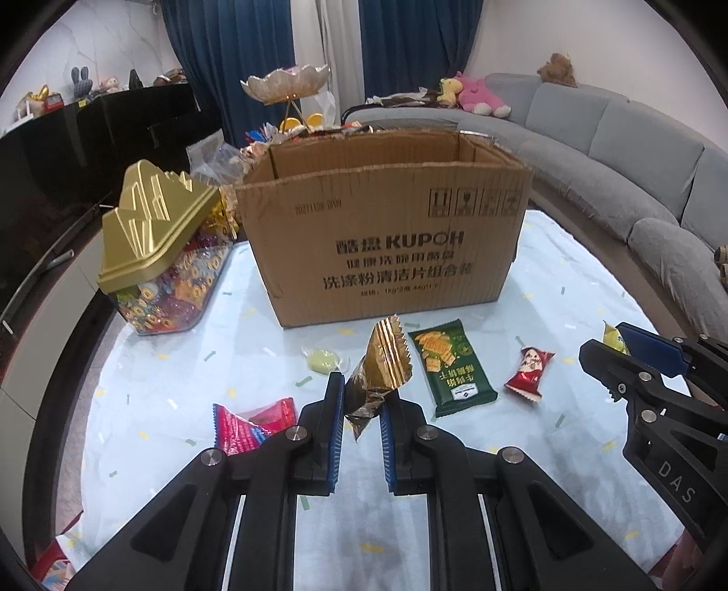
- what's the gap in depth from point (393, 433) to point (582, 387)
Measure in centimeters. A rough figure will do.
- Something like 11 centimeters.
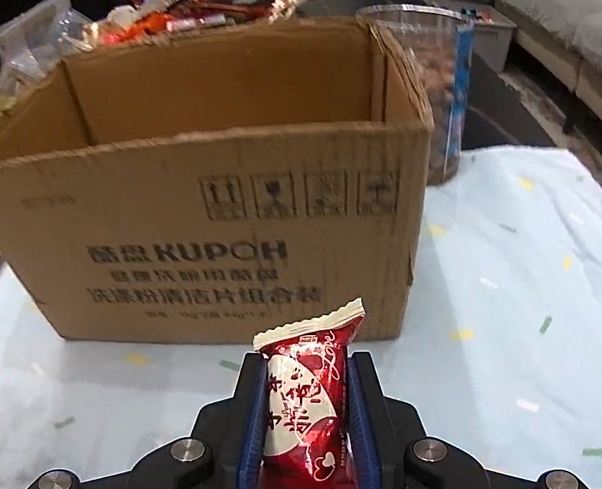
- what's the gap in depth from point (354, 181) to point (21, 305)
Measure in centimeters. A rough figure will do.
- Something like 13 centimeters.
